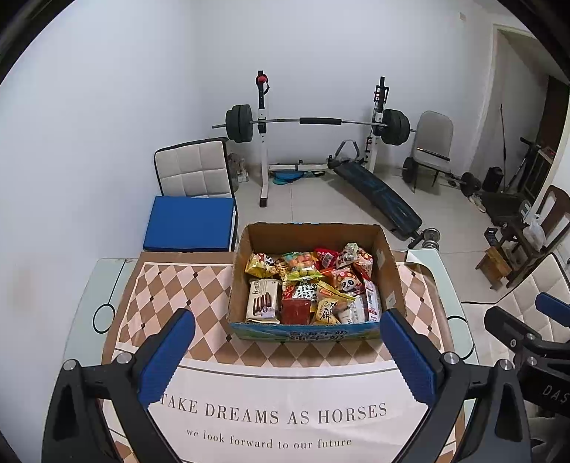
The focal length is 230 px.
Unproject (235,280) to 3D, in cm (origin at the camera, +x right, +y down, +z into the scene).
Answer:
(-9.8, 9.7, 43.5)

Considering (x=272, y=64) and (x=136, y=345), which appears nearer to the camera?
(x=136, y=345)

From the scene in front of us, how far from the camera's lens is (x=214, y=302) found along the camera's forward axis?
1.657ft

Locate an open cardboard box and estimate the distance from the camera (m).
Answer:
(310, 232), 0.538 m

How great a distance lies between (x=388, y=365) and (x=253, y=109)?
2.015m

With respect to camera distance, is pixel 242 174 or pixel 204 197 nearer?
pixel 204 197

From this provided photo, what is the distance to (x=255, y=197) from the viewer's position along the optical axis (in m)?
2.009

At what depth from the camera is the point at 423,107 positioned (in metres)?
1.657

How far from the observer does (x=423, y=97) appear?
1583 mm

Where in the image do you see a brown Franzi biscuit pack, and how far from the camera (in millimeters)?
(263, 301), 463 millimeters

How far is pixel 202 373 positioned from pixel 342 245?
448 mm

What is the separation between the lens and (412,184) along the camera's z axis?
2068 mm

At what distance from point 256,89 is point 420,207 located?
1807 mm

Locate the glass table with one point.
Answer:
(100, 288)

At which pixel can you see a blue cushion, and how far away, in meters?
(190, 221), 0.995 meters

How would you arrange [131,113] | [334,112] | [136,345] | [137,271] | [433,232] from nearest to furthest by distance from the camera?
[136,345] < [137,271] < [131,113] < [433,232] < [334,112]

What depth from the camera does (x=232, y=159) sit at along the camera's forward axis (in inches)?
76.98

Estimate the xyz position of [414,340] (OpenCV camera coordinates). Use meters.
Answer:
(0.055, 0.045, 0.076)

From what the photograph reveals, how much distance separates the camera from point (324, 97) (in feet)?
5.590

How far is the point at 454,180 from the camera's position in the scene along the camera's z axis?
7.021 feet

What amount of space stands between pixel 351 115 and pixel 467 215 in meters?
1.554
